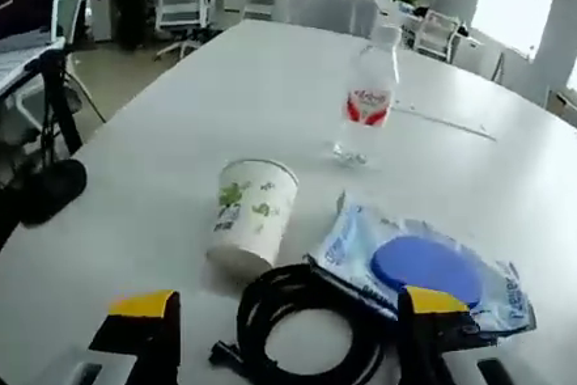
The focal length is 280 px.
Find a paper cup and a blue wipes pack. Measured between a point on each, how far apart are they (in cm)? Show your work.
Paper cup: at (253, 215), depth ≈ 19.5 cm
Blue wipes pack: at (425, 273), depth ≈ 20.1 cm
Offset across the image ≈ 15.1 cm
Depth offset = 20.1 - 19.5 = 0.6 cm
Distance = √(offset across the image² + depth offset²) = √(15.1² + 0.6²) = 15.1 cm
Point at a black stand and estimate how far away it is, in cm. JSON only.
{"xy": [60, 181], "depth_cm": 23.0}
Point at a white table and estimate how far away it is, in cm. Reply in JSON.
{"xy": [191, 96], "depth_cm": 43.5}
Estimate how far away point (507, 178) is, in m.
0.386
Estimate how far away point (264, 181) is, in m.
0.215
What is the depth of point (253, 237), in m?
0.186
